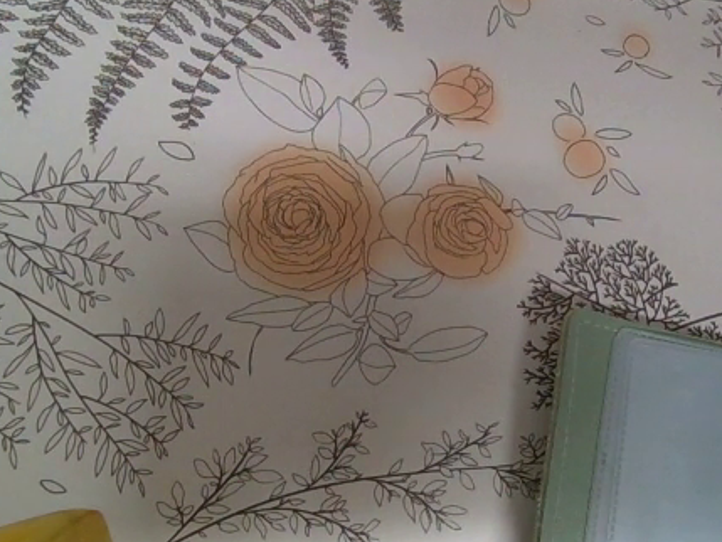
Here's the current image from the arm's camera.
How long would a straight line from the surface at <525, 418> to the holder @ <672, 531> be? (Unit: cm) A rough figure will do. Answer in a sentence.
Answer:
The actual distance between the surface at <525, 418> and the holder @ <672, 531> is close to 5 cm.
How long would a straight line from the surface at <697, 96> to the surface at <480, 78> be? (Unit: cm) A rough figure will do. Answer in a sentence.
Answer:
The actual distance between the surface at <697, 96> and the surface at <480, 78> is close to 7 cm.
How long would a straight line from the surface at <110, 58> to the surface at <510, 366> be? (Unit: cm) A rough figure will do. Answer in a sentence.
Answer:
The actual distance between the surface at <110, 58> and the surface at <510, 366> is close to 13 cm.
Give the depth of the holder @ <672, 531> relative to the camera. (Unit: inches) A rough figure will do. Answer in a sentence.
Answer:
The z-distance from the camera to the holder @ <672, 531> is 6 in.
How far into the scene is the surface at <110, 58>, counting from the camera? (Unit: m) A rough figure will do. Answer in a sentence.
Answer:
In camera coordinates, the surface at <110, 58> has a depth of 0.18 m.
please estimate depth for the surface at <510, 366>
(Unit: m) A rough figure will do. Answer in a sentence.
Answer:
Seen from the camera, the surface at <510, 366> lies at a depth of 0.17 m.
